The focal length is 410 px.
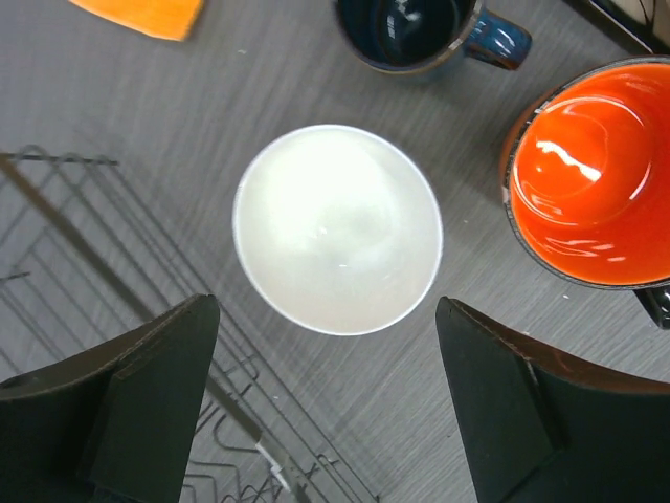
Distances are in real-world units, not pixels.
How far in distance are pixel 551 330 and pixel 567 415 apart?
22.2 cm

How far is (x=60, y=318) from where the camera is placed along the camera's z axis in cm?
40.8

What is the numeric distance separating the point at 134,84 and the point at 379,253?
0.726 feet

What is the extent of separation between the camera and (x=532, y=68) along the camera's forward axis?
0.741 feet

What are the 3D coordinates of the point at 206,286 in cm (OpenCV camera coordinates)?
(-10.7, 2.7, 34.0)

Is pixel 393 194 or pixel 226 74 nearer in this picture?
pixel 393 194

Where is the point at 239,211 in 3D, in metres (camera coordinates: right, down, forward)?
(-0.055, -0.024, 0.235)

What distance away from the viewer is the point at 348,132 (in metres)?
0.206

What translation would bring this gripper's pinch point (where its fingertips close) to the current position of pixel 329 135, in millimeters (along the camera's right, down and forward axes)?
(0, -79, 64)

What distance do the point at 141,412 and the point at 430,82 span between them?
0.228 meters

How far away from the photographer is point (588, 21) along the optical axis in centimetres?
21.2

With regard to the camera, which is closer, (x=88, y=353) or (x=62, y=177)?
(x=88, y=353)

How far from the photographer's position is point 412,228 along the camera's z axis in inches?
9.66

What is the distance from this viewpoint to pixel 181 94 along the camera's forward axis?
29.5cm

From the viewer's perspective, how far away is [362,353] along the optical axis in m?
0.313

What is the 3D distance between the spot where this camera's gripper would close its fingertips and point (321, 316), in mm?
101

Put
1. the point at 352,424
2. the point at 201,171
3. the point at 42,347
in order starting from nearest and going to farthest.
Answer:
1. the point at 201,171
2. the point at 352,424
3. the point at 42,347

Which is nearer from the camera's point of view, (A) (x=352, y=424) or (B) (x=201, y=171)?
(B) (x=201, y=171)

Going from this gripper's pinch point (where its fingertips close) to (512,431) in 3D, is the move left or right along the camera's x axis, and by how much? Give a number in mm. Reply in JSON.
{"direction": "right", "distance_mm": 42}

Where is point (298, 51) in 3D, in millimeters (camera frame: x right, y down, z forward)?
(-24, -129, 261)

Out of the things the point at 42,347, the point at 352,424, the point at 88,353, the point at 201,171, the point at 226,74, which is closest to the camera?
the point at 88,353

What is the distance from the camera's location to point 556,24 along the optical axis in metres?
0.217

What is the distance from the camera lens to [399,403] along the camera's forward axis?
31.7 centimetres

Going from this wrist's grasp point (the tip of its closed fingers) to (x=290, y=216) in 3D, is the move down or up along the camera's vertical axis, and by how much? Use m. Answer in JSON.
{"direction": "up", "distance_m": 0.042}

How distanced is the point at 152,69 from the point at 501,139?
24.7cm

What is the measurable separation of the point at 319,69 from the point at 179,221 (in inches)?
6.37

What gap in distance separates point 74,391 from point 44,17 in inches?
14.33
